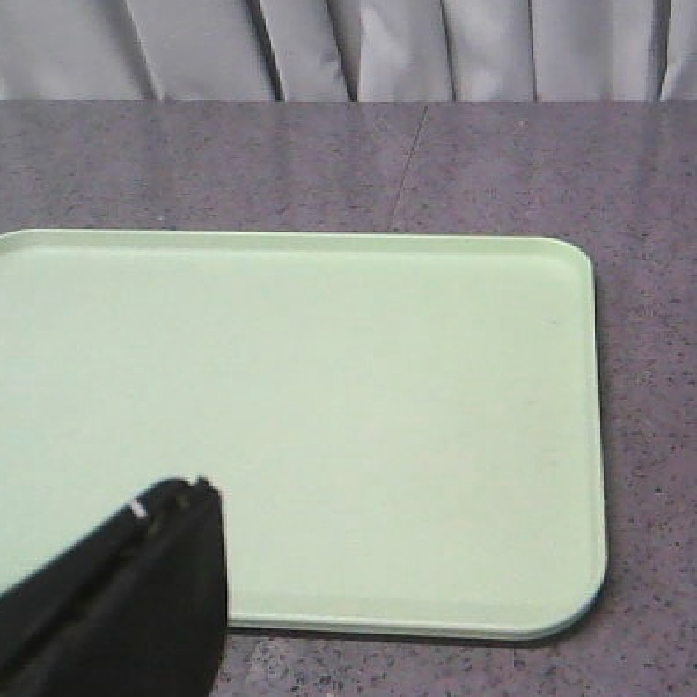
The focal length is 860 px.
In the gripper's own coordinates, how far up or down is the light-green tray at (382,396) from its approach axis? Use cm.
12.3 cm down.
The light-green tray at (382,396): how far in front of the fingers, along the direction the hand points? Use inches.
~11.0 in.
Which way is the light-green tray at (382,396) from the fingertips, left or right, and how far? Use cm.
5.2 cm to the left.
